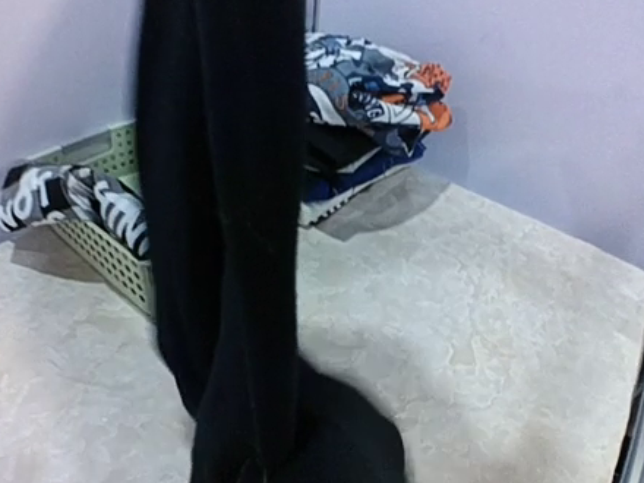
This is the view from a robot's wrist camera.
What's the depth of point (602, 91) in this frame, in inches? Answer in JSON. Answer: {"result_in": 25.0}
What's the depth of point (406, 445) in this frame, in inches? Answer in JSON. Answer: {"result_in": 15.7}
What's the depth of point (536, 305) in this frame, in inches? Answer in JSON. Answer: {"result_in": 22.0}
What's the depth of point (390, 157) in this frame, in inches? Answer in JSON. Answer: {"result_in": 26.8}
